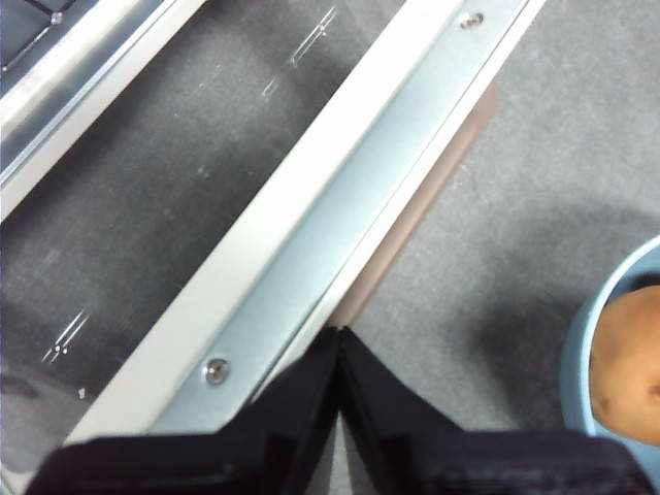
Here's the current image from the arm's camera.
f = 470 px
From where the picture was taken, the open oven door at (340,217) is about 114mm away.
From where the picture was taken, point (617,140) is about 231mm away.
From where the picture was taken, the beige handle at (411,221) is about 146mm away.
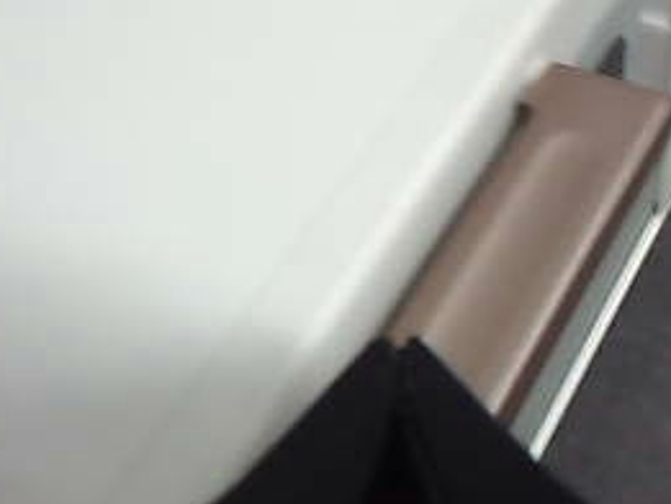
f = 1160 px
From where the picture was taken, point (34,348) is about 188mm away.
From where the picture was taken, point (80,70) is about 222mm away.
From where the picture was taken, the handle at (541,219) is about 201mm away.
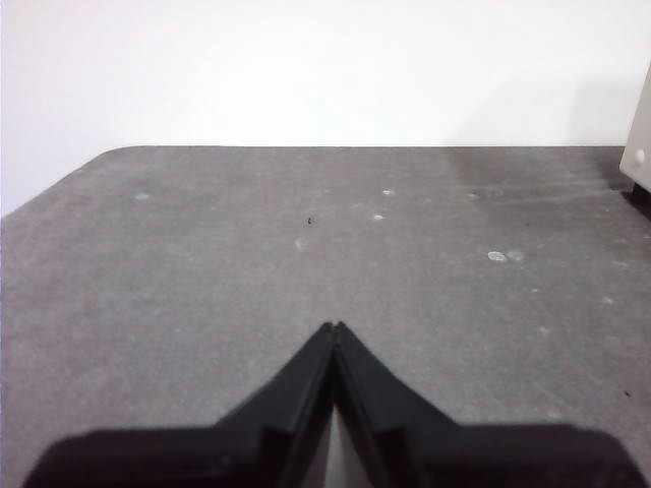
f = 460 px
From where the picture was taken, point (225,178) is about 613mm away.
From where the picture was taken, point (525,243) is about 455mm away.
From where the picture was taken, point (574,96) is about 690mm away.
